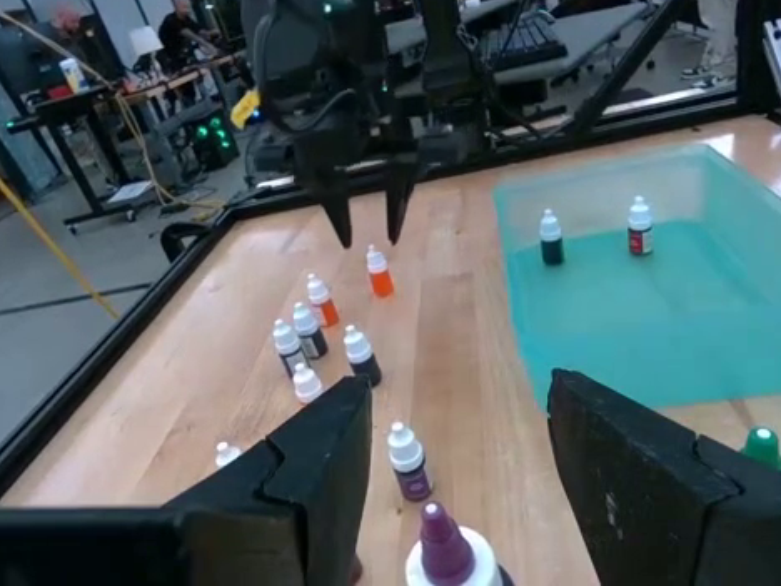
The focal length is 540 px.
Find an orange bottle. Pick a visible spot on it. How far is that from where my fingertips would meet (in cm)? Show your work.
Where the fingertips would meet: pixel (455, 385), depth: about 11.0 cm
Orange bottle: pixel (327, 316), depth: about 48.3 cm
Ahead = object depth - fingertip depth = 48.3 - 11.0 = 37.3 cm
Right of the fingertips: about -7.9 cm
Down from the fingertips: about 0.3 cm
Straight-line distance = sqrt(ahead^2 + right^2 + down^2) = sqrt(37.3^2 + (-7.9)^2 + 0.3^2) = 38.1 cm
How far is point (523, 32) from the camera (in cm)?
105.5
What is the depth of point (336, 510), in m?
0.07
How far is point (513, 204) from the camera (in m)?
0.49
